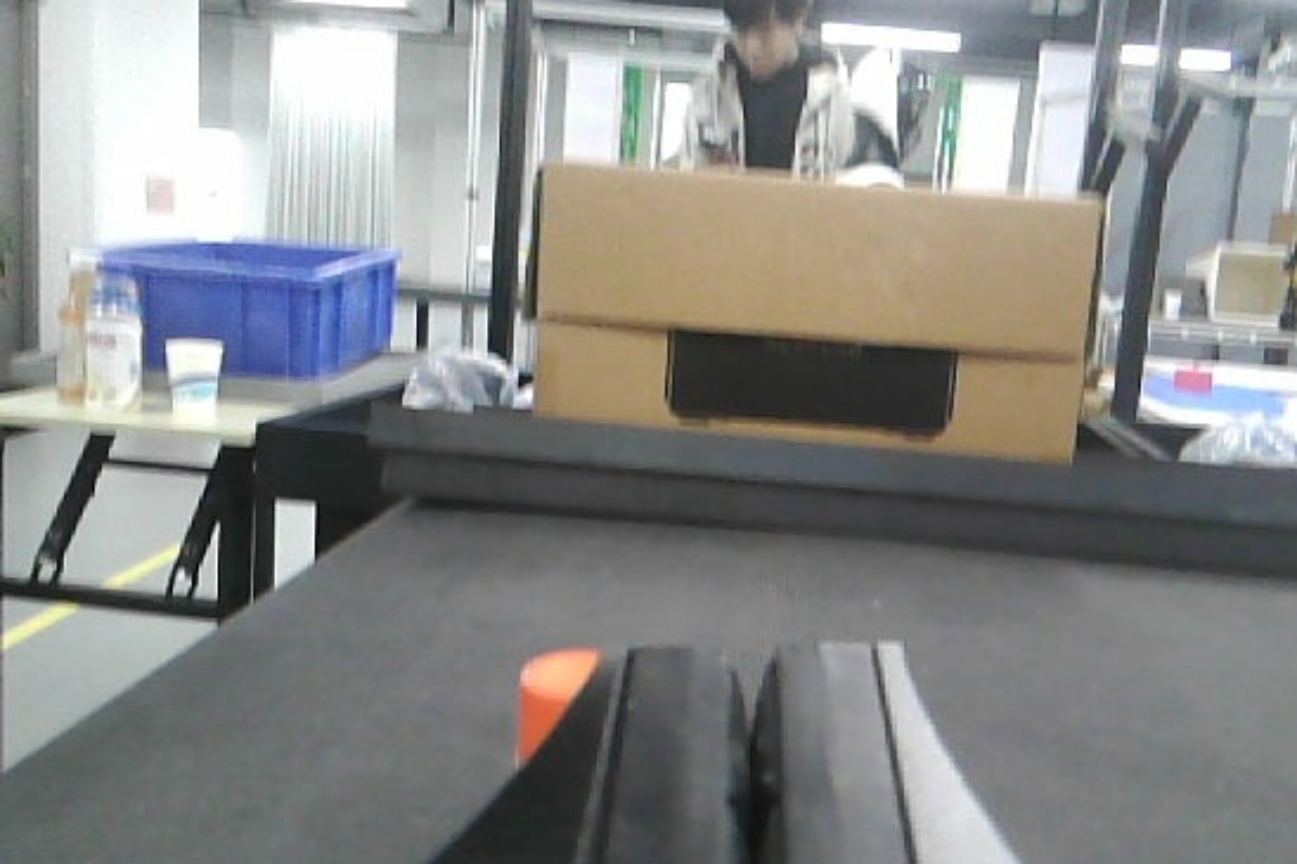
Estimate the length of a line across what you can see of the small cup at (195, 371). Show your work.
Real size: about 9.8 cm
Endpoints: (195, 339), (195, 415)
Size in the image = 415 - 339 = 76 px
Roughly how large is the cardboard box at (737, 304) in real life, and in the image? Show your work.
Real size: about 45.6 cm
Endpoints: (537, 289), (1084, 332)
Size in the image = sqrt((1084 - 537)^2 + (332 - 289)^2) = 549 px
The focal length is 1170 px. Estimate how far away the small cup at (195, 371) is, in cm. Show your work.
Depth = focal length * real size / size in the image = 1170 * 9.8 / 76 = 150.9 cm
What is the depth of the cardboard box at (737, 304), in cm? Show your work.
Depth = focal length * real size / size in the image = 1170 * 45.6 / 549 = 97.2 cm
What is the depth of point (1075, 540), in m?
0.967
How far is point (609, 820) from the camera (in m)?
0.087
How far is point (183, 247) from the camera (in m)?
1.897
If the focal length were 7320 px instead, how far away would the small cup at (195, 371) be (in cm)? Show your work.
Depth = focal length * real size / size in the image = 7320 * 9.8 / 76 = 943.9 cm
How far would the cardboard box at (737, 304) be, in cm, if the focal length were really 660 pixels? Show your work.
Depth = focal length * real size / size in the image = 660 * 45.6 / 549 = 54.8 cm
